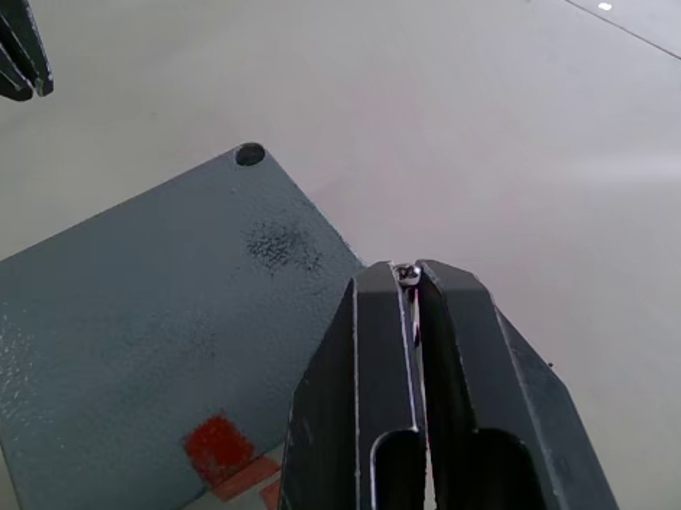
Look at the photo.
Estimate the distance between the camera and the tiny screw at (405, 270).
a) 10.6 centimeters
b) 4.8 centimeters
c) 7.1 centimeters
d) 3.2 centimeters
a

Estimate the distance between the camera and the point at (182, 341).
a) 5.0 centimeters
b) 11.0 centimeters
b

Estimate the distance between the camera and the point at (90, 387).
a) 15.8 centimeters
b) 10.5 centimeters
b

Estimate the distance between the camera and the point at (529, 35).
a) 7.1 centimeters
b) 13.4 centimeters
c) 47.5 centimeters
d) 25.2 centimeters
d

